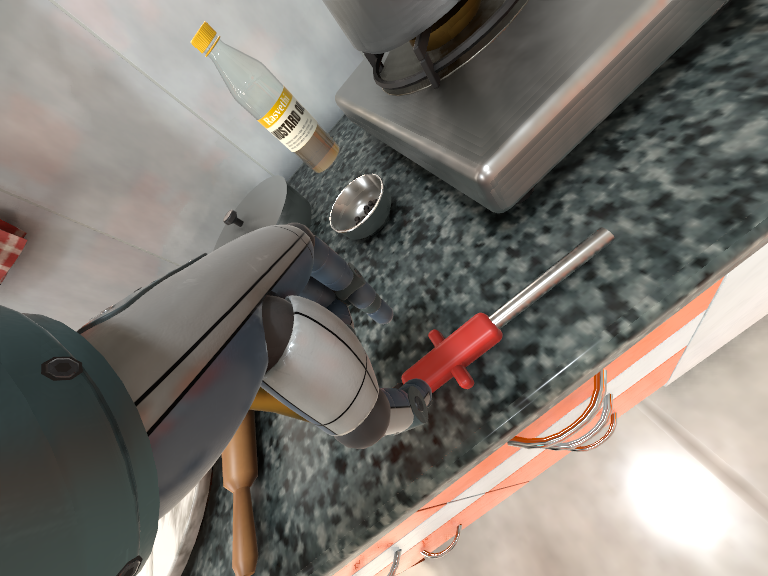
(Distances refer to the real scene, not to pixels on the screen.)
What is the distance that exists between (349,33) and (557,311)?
31.4cm

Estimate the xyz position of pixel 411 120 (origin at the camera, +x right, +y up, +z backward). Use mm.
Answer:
(27, 162, -284)

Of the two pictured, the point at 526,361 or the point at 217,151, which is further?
the point at 217,151

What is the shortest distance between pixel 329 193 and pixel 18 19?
1.436ft

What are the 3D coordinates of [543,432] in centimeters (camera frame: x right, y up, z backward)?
(21.8, -19.7, -40.1)

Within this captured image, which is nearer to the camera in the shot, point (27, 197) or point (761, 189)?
point (761, 189)

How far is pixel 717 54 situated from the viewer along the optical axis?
0.225 meters

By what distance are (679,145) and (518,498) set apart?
3.265ft

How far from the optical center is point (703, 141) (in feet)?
0.678

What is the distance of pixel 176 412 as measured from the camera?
0.168 feet

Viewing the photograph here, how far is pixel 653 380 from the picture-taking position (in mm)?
566

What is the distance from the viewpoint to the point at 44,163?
1.531ft

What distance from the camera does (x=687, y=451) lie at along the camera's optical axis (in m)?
0.715

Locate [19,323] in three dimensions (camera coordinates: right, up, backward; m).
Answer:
(-0.052, -0.005, -0.042)

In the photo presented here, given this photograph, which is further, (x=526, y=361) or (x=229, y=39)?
(x=229, y=39)

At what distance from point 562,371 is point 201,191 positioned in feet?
2.172

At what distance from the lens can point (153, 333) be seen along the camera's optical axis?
5.6 centimetres

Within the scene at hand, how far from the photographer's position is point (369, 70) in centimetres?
39.7

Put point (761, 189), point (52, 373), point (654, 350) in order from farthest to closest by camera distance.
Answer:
1. point (654, 350)
2. point (761, 189)
3. point (52, 373)

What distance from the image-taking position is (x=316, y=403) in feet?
0.278

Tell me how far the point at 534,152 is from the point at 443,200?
13.3 cm

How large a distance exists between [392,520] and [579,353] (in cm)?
19.2

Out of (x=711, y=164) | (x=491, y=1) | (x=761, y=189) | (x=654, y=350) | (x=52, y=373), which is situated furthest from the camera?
(x=654, y=350)
